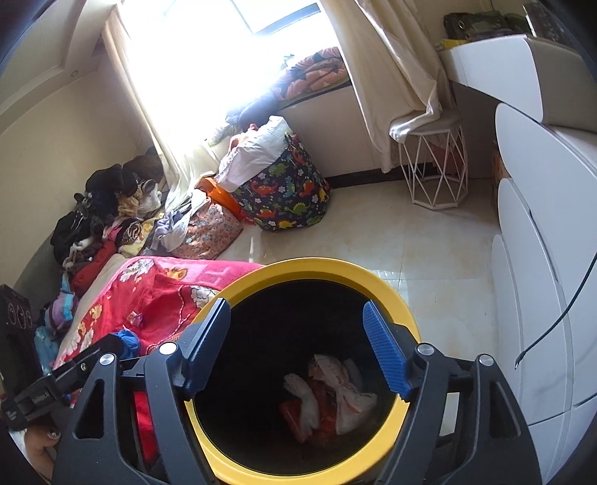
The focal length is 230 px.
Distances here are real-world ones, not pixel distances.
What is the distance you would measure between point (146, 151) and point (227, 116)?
3.411 feet

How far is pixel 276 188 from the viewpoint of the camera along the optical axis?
116.9cm

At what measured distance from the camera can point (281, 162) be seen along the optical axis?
1.11 metres

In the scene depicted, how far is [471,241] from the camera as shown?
2.464 ft

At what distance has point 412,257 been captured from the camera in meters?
0.86

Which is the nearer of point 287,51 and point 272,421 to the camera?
point 272,421

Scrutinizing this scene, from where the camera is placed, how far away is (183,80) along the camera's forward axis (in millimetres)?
1542

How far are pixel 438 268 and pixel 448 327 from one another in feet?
0.84

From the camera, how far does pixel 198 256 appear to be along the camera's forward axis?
145.3 centimetres

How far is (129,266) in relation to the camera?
0.73 m

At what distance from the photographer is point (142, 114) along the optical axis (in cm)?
136.1

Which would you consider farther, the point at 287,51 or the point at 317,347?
the point at 287,51

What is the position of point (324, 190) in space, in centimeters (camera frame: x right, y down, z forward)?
(16.5, -33.7, 136.8)

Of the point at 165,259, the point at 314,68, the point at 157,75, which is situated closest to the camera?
the point at 165,259

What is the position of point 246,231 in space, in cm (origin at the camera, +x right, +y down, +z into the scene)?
(-37.3, -10.4, 166.1)

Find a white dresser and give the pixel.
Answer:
[540,261]

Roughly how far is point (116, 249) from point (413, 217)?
2077mm

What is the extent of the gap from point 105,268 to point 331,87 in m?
1.86
